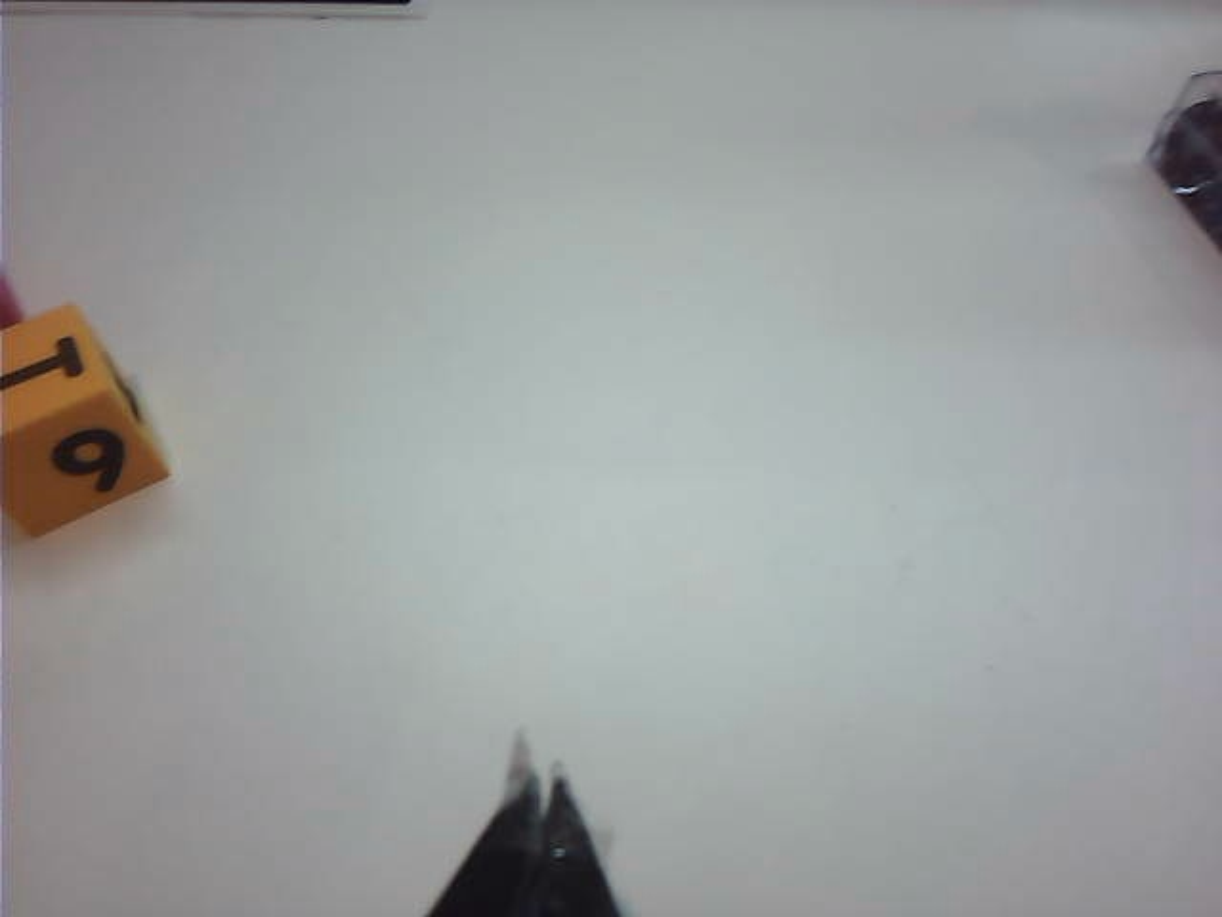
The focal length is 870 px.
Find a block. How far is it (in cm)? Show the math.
Location: (83, 449)
Edges: (13, 325), (95, 508)
Size in pixels = √((95 − 13)² + (508 − 325)²) = 201 px
Physical size ≈ 7.0 cm
Depth = focal length × physical size ÷ size in pixels = 870 × 7.0 ÷ 201 = 30.3 cm
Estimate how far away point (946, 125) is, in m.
0.463
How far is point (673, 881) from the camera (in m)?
0.245
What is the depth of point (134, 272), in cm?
40.0
